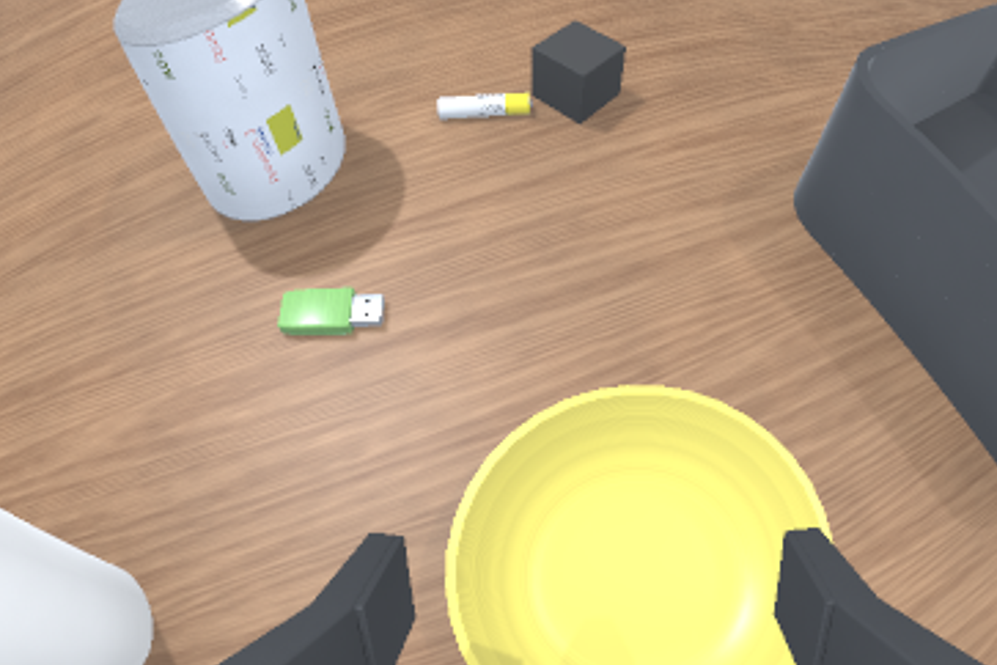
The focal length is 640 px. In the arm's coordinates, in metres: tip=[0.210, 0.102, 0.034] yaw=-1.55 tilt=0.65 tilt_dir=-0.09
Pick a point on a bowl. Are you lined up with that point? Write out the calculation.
Bowl: pixel (630, 575)
Where the gripper would land if lowered vertically: (577, 599)
Gap right in the picture ≈ 0.017 m
Gap up in the picture ≈ 0.009 m
Picture right, in the arm's axes = (cos(yaw), sin(yaw)) = (cos(-1.55), sin(-1.55)) = (0.021, -1.000)
Picture up, in the arm's axes = (-sin(yaw), cos(yaw)) = (1.000, 0.021)
Move = gap right × picture right + gap up × picture up = 0.017 × (0.021, -1.000) + 0.009 × (1.000, 0.021) = (0.009, -0.017) m
Goal = tip + move = (0.210, 0.102) + (0.009, -0.017) = (0.219, 0.085) m
Length of the move = √(0.009² + (-0.017)²) = 0.019 m
Lined up (within 0.02 m)? 0.019 < 0.02, so yes
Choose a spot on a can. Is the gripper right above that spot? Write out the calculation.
Can: pixel (234, 72)
Where the gripper would land if lowered vertically: (577, 599)
Gap right in the picture ≈ -0.125 m
Gap up in the picture ≈ 0.156 m
Picture right, in the arm's axes = (cos(yaw), sin(yaw)) = (cos(-1.55), sin(-1.55)) = (0.021, -1.000)
Picture up, in the arm's axes = (-sin(yaw), cos(yaw)) = (1.000, 0.021)
Move = gap right × picture right + gap up × picture up = -0.125 × (0.021, -1.000) + 0.156 × (1.000, 0.021) = (0.153, 0.128) m
Goal = tip + move = (0.210, 0.102) + (0.153, 0.128) = (0.363, 0.230) m
Length of the move = √(0.153² + 0.128²) = 0.199 m
Lined up (within 0.02 m)? 0.199 ≥ 0.02, so no
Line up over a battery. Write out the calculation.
Battery: pixel (484, 105)
Where the gripper would land if lowered vertically: (577, 599)
Gap right in the picture ≈ -0.044 m
Gap up in the picture ≈ 0.215 m
Picture right, in the arm's axes = (cos(yaw), sin(yaw)) = (cos(-1.55), sin(-1.55)) = (0.021, -1.000)
Picture up, in the arm's axes = (-sin(yaw), cos(yaw)) = (1.000, 0.021)
Move = gap right × picture right + gap up × picture up = -0.044 × (0.021, -1.000) + 0.215 × (1.000, 0.021) = (0.214, 0.049) m
Goal = tip + move = (0.210, 0.102) + (0.214, 0.049) = (0.424, 0.151) m
Length of the move = √(0.214² + 0.049²) = 0.220 m
Already lined up (within 0.02 m)? 0.220 ≥ 0.02, so no
